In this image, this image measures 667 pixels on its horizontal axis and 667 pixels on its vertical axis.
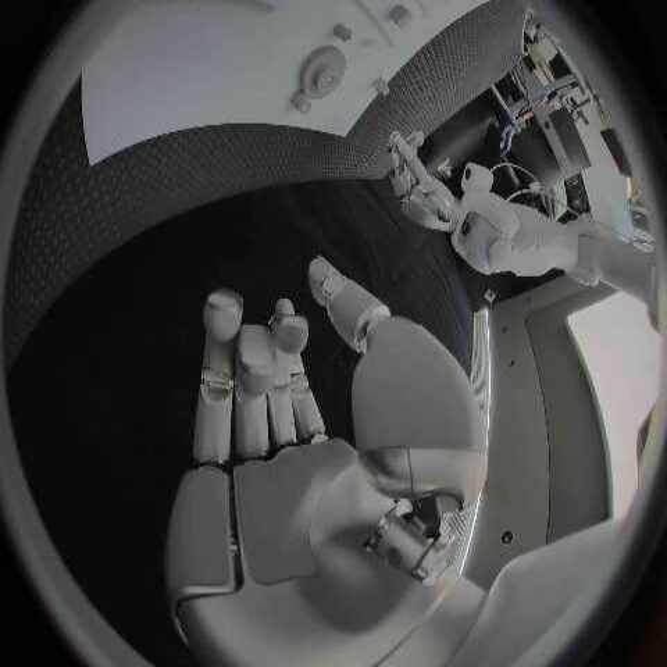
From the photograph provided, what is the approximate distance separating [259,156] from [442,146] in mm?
1433

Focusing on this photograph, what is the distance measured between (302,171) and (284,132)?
12.9cm

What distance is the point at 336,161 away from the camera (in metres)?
0.380

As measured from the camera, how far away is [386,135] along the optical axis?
376 mm

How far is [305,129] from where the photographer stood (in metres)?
0.228

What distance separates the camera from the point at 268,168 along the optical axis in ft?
0.861

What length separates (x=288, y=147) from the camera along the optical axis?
0.247 metres

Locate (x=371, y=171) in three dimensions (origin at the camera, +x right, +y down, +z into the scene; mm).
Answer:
(155, -457, 560)

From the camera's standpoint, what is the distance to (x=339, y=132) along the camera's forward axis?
27.8 centimetres

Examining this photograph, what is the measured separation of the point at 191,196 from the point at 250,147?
3.87 inches

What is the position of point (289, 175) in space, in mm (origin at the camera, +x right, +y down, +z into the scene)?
(-76, -251, 320)

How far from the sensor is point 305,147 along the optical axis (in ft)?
0.891

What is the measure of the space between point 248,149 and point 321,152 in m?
0.174

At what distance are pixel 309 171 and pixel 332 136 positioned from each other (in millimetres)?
85

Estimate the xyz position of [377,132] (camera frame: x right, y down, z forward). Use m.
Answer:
(0.120, -0.388, 0.346)

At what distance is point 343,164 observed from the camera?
0.410 meters

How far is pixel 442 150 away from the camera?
95.1 centimetres

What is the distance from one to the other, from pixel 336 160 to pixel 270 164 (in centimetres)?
19.5
